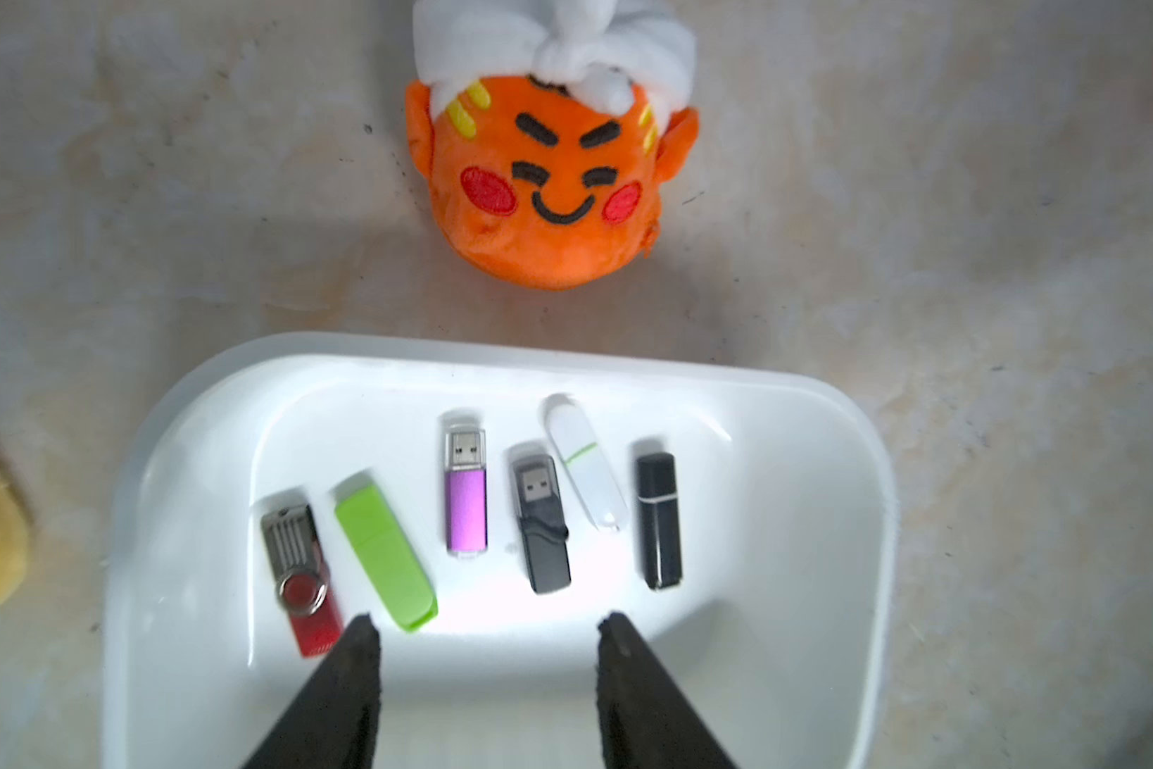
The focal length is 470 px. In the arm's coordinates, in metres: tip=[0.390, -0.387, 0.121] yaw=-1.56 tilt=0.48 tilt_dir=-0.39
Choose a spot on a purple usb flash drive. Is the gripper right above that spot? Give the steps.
Purple usb flash drive: at (464, 473)
Spot straight below the gripper: (461, 497)
Error right in the picture ≈ 0.002 m
Error up in the picture ≈ 0.008 m
Picture right, in the arm's axes = (cos(yaw), sin(yaw)) = (cos(-1.56), sin(-1.56)) = (0.011, -1.000)
Picture up, in the arm's axes = (-sin(yaw), cos(yaw)) = (1.000, 0.011)
Move = error right × picture right + error up × picture up = 0.002 × (0.011, -1.000) + 0.008 × (1.000, 0.011) = (0.008, -0.002) m
New position = tip + move = (0.390, -0.387) + (0.008, -0.002) = (0.398, -0.389) m
Length of the move = √(0.008² + (-0.002)²) = 0.008 m
Lined up (within 0.02 m)? 0.008 < 0.02, so yes
